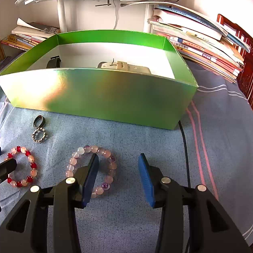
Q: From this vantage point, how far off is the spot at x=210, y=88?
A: 226 mm
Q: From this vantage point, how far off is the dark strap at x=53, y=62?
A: 175 mm
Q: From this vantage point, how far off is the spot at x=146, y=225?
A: 88 mm
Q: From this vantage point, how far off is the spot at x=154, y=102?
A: 122 mm
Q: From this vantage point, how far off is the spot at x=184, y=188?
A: 72 mm
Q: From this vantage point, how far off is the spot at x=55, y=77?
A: 105 mm
